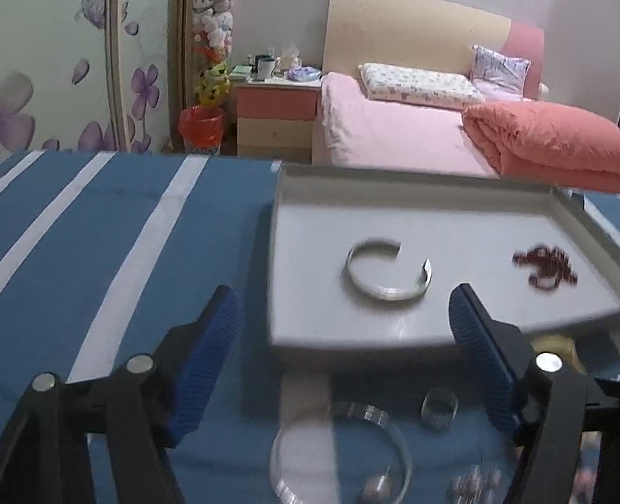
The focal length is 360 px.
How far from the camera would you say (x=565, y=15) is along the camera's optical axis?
5.457ft

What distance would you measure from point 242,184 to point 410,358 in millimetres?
254

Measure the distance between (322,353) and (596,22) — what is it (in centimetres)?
308.8

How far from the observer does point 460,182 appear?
360 millimetres

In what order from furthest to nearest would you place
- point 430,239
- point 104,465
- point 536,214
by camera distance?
1. point 536,214
2. point 430,239
3. point 104,465

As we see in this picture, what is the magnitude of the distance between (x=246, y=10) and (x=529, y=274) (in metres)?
2.160

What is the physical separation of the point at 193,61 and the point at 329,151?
48.16 inches

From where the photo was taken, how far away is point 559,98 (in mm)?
2060

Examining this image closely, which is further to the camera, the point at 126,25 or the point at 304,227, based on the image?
the point at 126,25

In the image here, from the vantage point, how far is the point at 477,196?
0.364 meters

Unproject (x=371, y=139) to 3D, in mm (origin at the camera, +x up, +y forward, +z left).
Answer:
(420, 1297, -227)

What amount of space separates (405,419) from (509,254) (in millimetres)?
203

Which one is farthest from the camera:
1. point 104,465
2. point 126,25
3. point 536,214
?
point 126,25

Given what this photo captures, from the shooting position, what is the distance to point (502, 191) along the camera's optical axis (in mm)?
365

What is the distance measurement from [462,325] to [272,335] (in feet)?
0.358

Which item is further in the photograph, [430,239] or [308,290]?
[430,239]

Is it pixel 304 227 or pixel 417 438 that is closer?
pixel 417 438

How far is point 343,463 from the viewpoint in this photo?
0.543 feet

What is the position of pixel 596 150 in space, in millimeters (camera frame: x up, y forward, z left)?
(341, 994, -1058)

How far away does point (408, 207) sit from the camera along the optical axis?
356 mm

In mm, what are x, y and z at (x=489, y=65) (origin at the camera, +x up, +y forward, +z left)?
(1115, 1804, -1088)

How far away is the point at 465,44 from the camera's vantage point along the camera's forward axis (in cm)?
182.5

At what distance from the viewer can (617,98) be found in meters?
2.005
